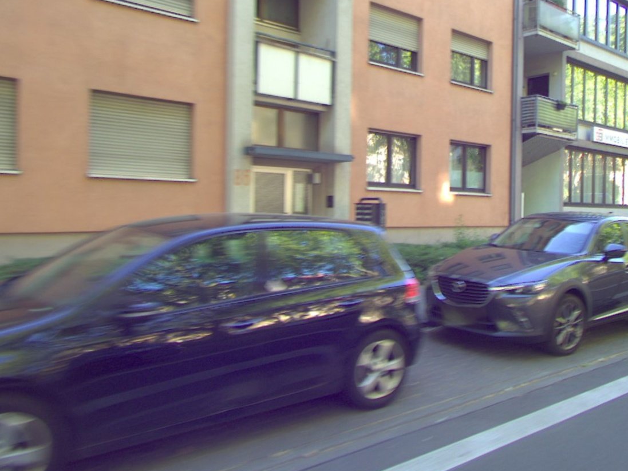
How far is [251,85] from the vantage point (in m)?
11.0

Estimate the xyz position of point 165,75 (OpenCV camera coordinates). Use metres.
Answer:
(-2.63, -2.76, 10.35)

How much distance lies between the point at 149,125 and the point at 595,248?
7656 mm

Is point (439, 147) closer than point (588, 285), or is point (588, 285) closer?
point (588, 285)

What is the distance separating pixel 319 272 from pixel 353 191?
26.7 ft

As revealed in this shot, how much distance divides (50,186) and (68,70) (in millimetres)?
1818

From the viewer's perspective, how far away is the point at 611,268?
6549 millimetres

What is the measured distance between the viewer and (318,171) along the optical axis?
1246cm

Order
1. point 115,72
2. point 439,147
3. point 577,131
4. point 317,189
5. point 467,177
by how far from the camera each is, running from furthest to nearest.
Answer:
point 577,131, point 467,177, point 439,147, point 317,189, point 115,72

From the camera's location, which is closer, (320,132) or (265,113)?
(320,132)

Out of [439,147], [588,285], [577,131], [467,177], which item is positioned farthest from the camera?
[577,131]

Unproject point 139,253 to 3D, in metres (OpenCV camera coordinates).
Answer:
(-1.04, 0.10, 3.58)

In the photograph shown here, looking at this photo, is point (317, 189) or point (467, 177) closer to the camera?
point (317, 189)

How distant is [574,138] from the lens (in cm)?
1797

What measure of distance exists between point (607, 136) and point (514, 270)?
1608 centimetres

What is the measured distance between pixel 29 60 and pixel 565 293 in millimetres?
8408

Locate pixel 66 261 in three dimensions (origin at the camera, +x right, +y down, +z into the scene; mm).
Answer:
(-1714, 167, 4163)

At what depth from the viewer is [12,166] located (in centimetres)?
926

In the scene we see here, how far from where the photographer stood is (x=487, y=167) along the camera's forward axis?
1590 cm

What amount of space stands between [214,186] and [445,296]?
587 cm

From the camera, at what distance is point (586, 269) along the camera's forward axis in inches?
246

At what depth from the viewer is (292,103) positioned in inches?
478

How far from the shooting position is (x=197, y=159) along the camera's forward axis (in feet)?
35.4
